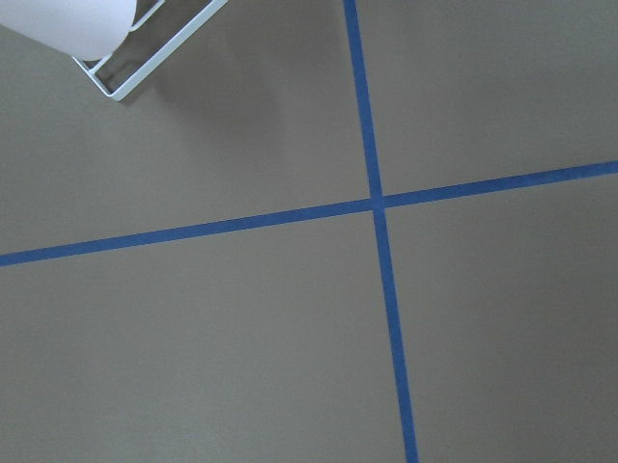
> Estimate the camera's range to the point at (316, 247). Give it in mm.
374mm.
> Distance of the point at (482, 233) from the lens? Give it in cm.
The point at (482, 233) sits about 36.2cm away.
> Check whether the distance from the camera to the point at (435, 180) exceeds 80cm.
no
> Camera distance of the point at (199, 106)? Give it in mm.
That's 378mm.
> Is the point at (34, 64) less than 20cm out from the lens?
no
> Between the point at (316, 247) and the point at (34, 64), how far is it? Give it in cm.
Around 29.2cm, point to point.
